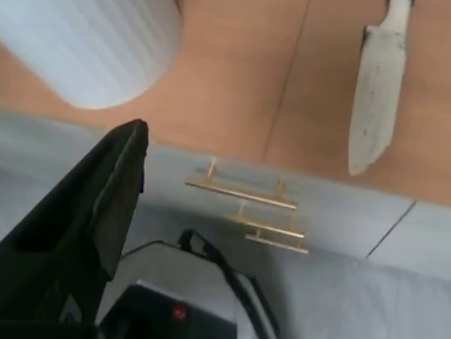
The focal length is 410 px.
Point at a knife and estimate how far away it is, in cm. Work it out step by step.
Position in the image: (381, 78)
Endpoints: (361, 56), (406, 63)
Size in pixels = √((406 − 361)² + (63 − 56)²) = 46 px
Real size ≈ 4.5 cm
Distance = focal length × real size / size in pixels = 410 × 4.5 / 46 = 40.1 cm
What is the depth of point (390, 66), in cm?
41.2
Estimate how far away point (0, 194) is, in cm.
132.1
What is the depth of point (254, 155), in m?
0.41
